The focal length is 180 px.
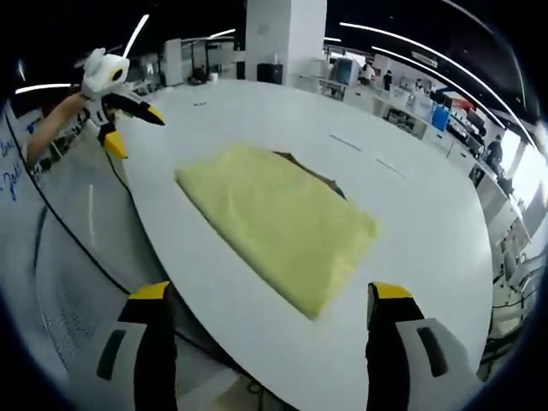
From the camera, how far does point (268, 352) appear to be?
15.5 cm

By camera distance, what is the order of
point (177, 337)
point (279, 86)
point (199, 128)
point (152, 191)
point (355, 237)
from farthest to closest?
1. point (279, 86)
2. point (199, 128)
3. point (152, 191)
4. point (355, 237)
5. point (177, 337)

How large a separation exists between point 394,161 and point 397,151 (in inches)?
4.59

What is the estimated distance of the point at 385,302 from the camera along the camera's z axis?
70mm

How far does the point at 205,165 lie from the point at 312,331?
14.72 inches

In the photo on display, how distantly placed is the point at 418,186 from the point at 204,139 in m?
0.634

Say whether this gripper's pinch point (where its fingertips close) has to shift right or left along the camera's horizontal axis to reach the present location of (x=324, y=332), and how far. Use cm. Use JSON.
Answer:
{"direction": "right", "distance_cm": 5.3}

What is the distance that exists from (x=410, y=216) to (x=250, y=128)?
0.513 m

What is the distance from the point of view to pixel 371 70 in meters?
2.952

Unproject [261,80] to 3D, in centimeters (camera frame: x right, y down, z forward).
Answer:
(-13.9, -199.2, 238.1)

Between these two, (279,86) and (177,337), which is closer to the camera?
(177,337)

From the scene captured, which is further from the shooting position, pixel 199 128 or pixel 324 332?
pixel 199 128

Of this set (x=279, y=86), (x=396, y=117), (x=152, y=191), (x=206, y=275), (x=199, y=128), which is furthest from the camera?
(x=396, y=117)

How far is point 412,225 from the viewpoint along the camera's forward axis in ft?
0.953

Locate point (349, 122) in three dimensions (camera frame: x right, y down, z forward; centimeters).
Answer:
(34.1, -36.3, 66.6)

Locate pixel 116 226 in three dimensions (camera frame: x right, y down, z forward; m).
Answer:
(-0.301, 0.039, 0.260)

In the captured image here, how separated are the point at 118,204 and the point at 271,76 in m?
2.786

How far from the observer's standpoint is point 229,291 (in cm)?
20.6

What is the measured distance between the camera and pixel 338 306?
19.5cm

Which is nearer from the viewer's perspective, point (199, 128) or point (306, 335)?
point (306, 335)

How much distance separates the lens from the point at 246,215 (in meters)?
0.287

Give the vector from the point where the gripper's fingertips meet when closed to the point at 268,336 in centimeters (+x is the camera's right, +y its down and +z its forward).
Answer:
(-1.4, 9.3, 4.2)

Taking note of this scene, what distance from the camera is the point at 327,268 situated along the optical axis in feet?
0.752

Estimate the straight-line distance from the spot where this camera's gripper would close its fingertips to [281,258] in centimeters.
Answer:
11.2

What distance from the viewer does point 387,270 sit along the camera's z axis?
22.8 centimetres

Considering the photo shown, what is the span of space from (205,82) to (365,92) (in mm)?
1862

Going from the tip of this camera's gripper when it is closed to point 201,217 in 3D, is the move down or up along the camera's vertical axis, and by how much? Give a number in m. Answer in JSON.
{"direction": "up", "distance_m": 0.036}
